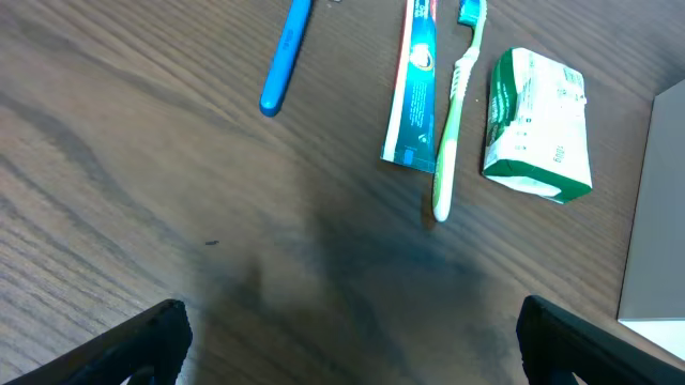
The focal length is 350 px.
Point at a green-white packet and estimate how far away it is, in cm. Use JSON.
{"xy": [536, 140], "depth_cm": 18.7}
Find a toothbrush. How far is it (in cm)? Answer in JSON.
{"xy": [465, 65], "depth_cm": 23.0}
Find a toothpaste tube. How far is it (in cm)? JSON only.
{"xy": [410, 144], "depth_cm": 19.9}
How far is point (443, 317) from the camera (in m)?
0.18
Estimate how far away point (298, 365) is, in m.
0.16
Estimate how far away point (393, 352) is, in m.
0.17
